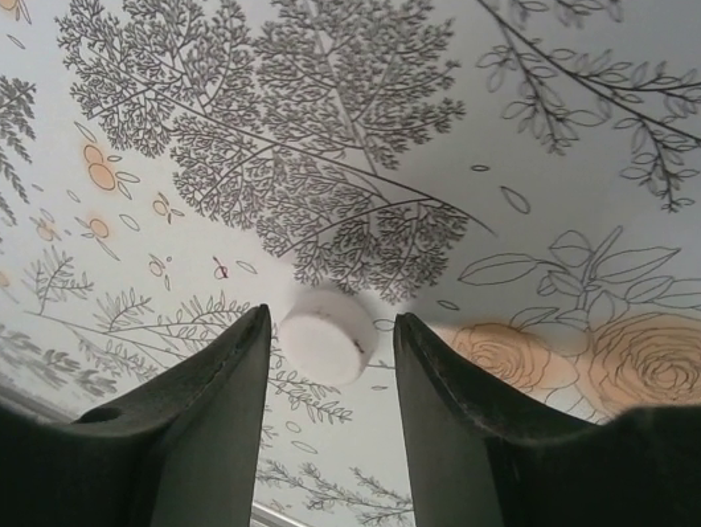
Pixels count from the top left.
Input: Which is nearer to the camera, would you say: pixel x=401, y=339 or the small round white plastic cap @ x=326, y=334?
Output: pixel x=401, y=339
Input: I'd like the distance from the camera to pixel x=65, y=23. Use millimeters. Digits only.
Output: 147
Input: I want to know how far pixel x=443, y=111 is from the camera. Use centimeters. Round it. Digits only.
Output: 12
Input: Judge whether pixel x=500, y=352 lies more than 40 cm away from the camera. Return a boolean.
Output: False
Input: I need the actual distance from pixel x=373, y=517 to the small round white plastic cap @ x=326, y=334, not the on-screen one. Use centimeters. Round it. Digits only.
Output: 10
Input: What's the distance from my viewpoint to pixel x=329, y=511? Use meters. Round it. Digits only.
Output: 0.23
